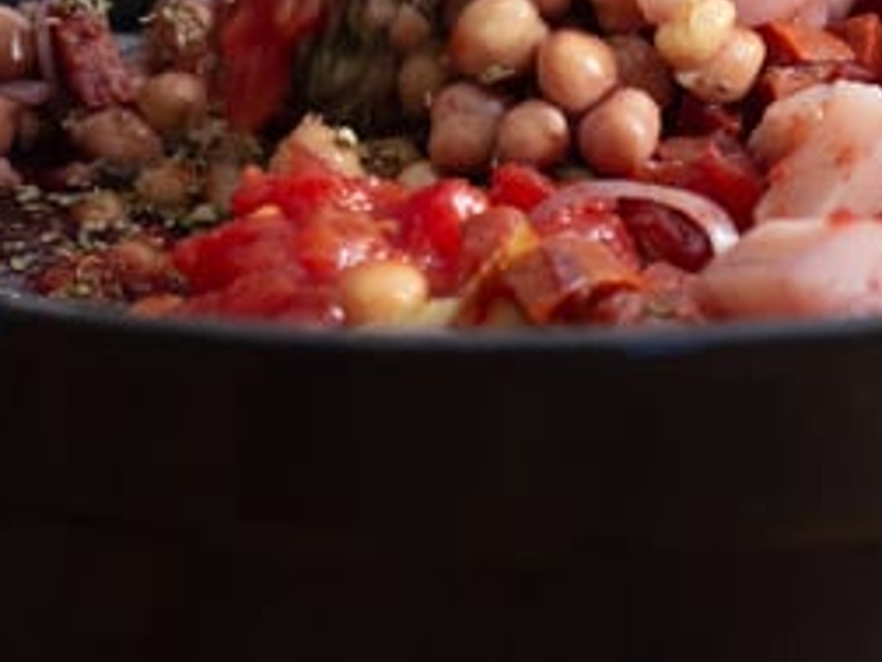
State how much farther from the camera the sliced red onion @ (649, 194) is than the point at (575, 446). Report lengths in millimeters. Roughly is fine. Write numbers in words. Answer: one hundred twenty-two millimetres
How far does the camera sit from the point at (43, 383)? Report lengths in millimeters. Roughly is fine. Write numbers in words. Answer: five hundred thirty-six millimetres
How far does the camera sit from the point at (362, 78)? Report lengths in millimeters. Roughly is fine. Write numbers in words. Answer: seven hundred thirteen millimetres
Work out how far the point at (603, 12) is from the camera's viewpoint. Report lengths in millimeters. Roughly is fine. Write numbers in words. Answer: six hundred ninety-seven millimetres
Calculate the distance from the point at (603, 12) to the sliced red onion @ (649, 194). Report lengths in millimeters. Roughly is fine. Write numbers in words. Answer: fifty-four millimetres
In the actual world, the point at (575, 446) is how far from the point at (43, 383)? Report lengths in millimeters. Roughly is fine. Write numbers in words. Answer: fifty-nine millimetres
